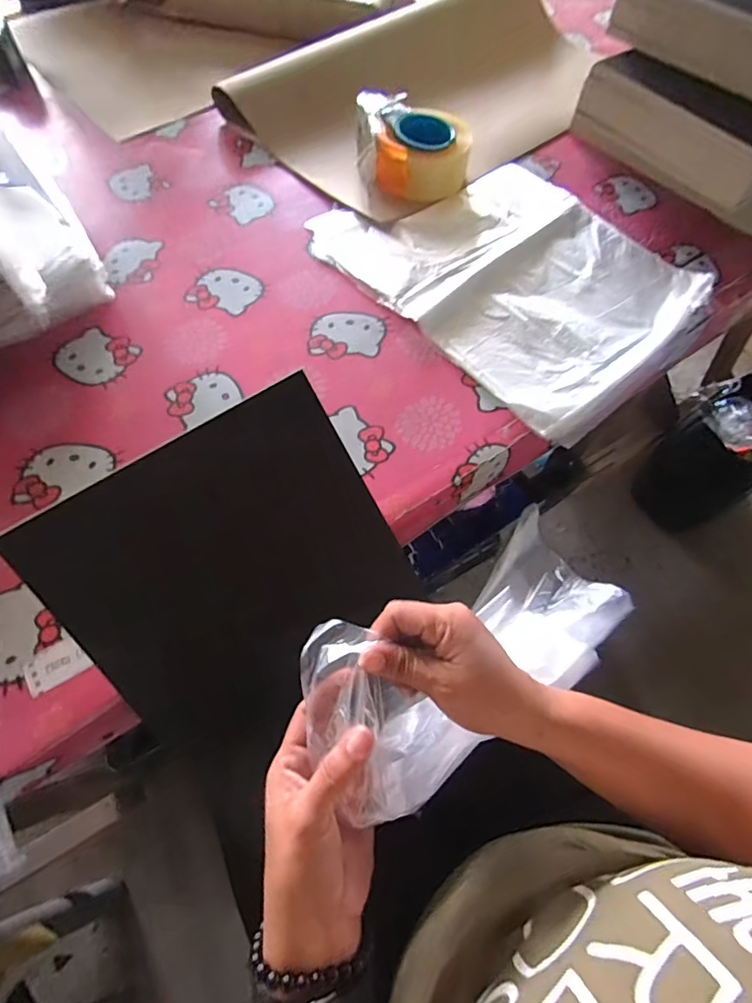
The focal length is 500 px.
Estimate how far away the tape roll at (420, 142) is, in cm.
66.7
